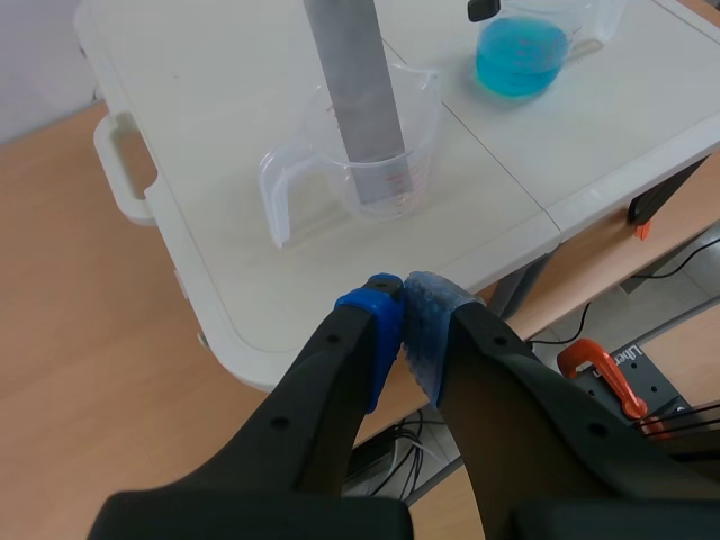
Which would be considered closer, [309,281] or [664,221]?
[309,281]

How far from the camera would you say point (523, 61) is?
36.2 cm

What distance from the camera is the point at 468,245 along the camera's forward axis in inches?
13.42

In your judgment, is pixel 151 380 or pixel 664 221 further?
pixel 664 221

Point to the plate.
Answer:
(358, 101)

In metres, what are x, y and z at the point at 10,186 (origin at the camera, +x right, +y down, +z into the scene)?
(-0.545, -0.143, 0.675)

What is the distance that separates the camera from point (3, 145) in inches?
28.03

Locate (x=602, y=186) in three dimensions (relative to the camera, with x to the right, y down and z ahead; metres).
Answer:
(0.191, -0.074, 0.352)

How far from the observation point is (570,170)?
0.361 meters

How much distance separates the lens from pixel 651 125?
0.374m

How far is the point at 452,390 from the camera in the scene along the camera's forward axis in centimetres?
10.6

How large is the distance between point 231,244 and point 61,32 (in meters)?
0.561

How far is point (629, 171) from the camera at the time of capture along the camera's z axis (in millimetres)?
356

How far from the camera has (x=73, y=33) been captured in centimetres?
65.5

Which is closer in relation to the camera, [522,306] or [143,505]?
[143,505]

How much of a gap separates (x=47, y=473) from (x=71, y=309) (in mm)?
200

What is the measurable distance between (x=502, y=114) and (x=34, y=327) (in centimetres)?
61.9

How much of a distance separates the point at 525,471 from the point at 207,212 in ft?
1.122
